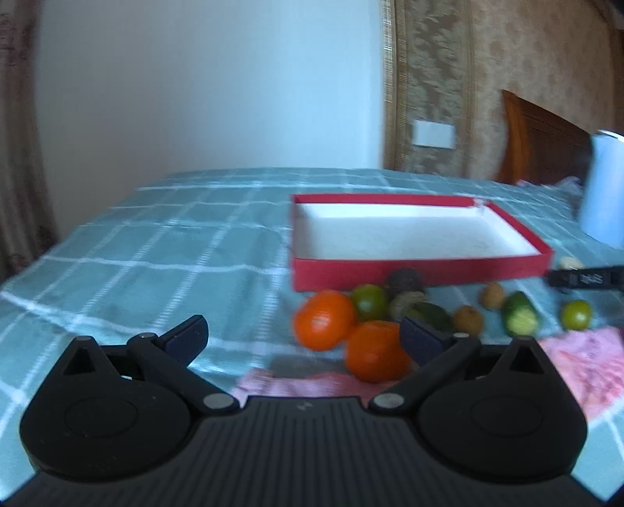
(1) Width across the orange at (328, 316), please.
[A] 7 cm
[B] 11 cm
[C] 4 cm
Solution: [C]
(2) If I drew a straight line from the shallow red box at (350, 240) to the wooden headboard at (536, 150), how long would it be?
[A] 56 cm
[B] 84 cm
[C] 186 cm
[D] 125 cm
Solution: [D]
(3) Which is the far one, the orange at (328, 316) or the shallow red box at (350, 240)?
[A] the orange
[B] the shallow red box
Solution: [B]
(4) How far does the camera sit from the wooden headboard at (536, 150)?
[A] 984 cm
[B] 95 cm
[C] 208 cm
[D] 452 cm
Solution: [B]
